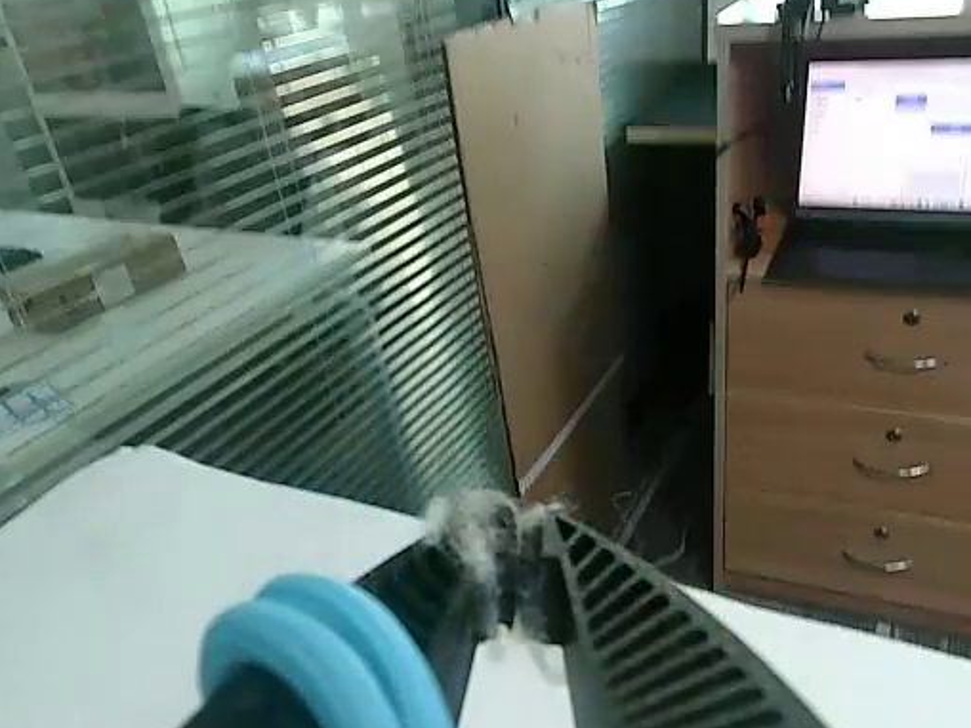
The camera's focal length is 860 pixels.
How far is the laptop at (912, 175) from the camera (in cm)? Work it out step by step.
True size: about 32.5 cm
Endpoints: (905, 285), (920, 59)
Size in pixels = sqrt((920 - 905)^2 + (285 - 59)^2) = 226 px
Distance = focal length * true size / size in pixels = 860 * 32.5 / 226 = 123.7 cm
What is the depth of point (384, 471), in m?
1.15
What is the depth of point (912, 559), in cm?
135.6
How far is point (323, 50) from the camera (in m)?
0.94
